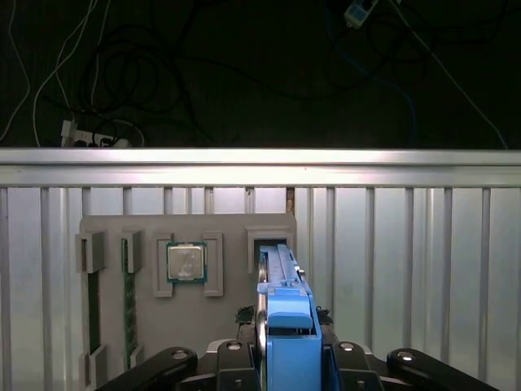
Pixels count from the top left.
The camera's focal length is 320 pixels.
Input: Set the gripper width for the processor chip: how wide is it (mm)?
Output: 35 millimetres
